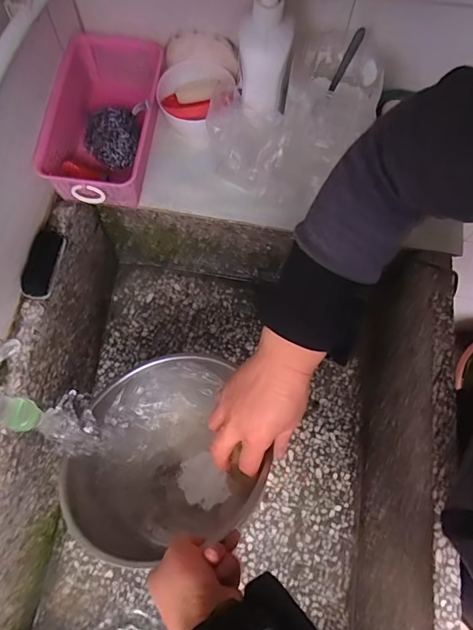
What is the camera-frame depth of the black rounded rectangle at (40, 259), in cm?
51.5
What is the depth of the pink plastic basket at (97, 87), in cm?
53.9
